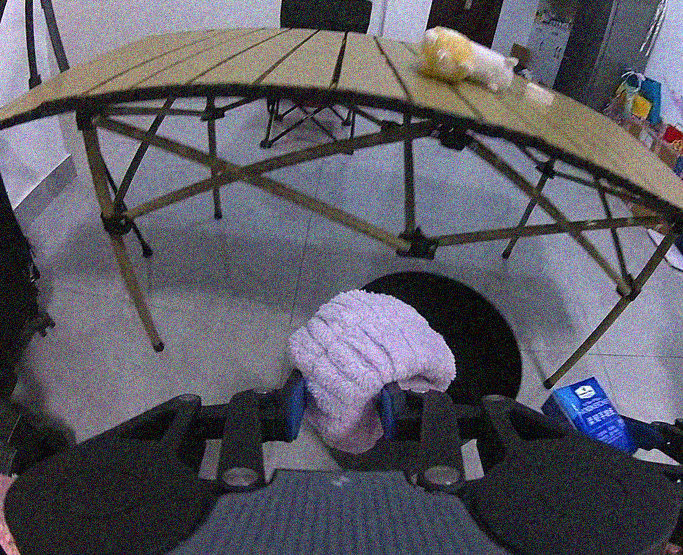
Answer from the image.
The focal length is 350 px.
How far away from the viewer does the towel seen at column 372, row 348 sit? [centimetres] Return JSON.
{"value_cm": 12.6}
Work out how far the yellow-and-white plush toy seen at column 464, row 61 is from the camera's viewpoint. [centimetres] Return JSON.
{"value_cm": 29.2}
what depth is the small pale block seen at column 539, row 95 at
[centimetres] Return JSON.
{"value_cm": 39.1}
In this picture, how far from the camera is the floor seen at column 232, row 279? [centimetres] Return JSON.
{"value_cm": 75.4}
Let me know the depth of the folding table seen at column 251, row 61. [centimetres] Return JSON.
{"value_cm": 29.7}
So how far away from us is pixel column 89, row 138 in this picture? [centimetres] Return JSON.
{"value_cm": 29.8}
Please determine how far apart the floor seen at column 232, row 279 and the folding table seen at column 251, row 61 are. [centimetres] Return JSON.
{"value_cm": 53.2}
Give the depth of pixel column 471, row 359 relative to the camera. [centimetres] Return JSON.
{"value_cm": 45.4}
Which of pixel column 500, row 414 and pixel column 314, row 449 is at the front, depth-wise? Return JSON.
{"value": "pixel column 500, row 414"}
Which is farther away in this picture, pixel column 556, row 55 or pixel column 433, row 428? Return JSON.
{"value": "pixel column 556, row 55"}
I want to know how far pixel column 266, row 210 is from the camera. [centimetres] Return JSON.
{"value_cm": 94.8}
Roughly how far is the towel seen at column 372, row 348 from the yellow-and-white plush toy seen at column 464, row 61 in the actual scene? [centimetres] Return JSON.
{"value_cm": 32.4}
